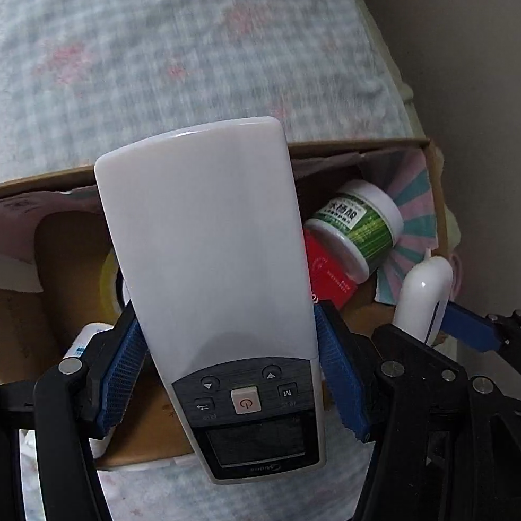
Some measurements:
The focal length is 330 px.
From the image, the width of the long white remote control is estimated at 2.1 in.
